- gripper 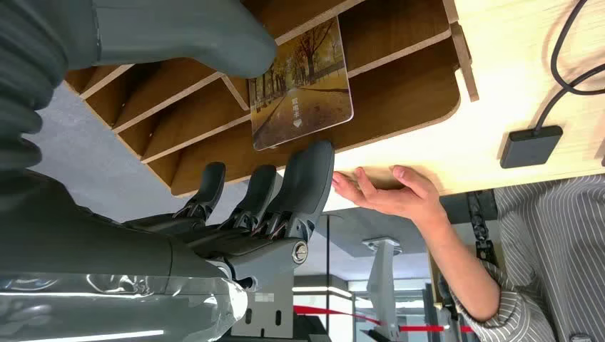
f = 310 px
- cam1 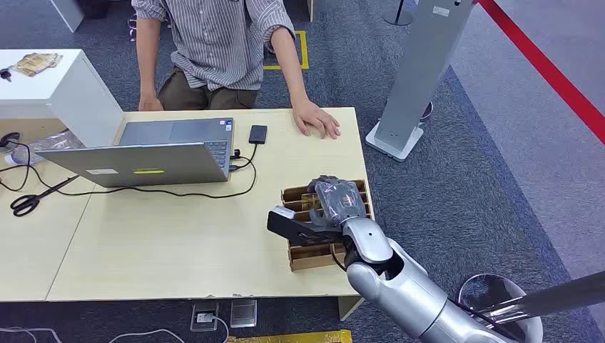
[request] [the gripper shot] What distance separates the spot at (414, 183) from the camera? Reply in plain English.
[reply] The distance between the lens and the spot at (414, 183) is 37.1 centimetres.
